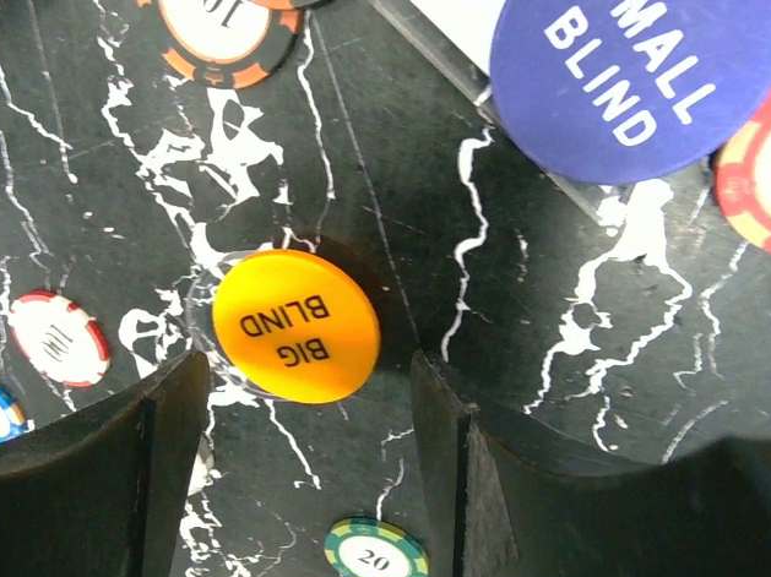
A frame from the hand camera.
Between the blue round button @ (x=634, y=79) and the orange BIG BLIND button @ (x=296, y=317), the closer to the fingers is the orange BIG BLIND button.
